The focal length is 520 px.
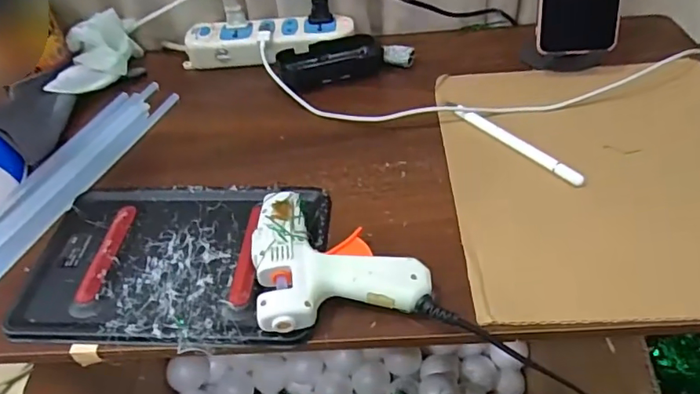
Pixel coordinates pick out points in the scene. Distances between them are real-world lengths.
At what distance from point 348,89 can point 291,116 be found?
0.070 metres

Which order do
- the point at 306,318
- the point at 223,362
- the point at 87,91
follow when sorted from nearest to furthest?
the point at 306,318, the point at 87,91, the point at 223,362

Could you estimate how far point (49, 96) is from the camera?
52.2cm

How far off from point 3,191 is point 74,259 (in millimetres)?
100

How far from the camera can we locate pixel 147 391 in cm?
70.0

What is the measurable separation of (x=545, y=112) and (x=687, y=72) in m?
0.162

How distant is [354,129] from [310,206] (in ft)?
0.384

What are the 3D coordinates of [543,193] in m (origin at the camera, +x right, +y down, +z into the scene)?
(0.151, -0.003, 0.402)

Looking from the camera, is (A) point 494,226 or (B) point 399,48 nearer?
(A) point 494,226

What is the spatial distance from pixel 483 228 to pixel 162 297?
0.780ft

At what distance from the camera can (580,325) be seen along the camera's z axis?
1.079ft

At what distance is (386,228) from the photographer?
1.297ft

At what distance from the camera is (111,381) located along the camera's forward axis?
23.81 inches

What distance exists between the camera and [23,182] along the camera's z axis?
0.445 metres

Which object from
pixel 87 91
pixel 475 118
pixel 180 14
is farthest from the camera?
pixel 180 14

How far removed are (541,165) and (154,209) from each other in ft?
1.043

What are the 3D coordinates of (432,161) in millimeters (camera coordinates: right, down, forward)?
(72, -31, 447)

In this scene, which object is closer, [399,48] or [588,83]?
[588,83]

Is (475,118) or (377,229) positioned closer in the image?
(377,229)

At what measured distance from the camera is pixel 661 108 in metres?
0.464

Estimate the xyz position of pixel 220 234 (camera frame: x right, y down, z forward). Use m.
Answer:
(-0.101, 0.029, 0.401)

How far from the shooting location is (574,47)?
1.639ft

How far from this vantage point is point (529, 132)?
45.2 cm
